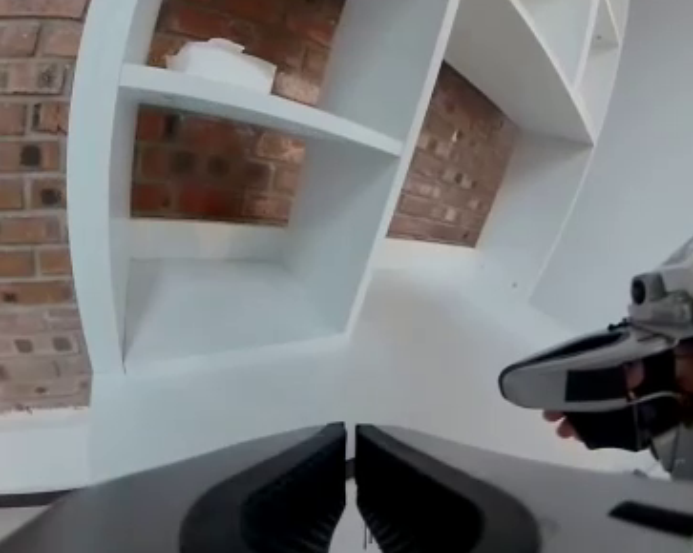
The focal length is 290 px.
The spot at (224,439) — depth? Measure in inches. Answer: 8.1
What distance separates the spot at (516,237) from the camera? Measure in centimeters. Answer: 83.4
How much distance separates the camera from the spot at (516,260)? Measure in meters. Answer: 0.834
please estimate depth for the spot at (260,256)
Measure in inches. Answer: 20.0
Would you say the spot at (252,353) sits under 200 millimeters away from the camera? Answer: No
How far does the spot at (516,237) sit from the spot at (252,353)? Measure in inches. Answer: 33.9
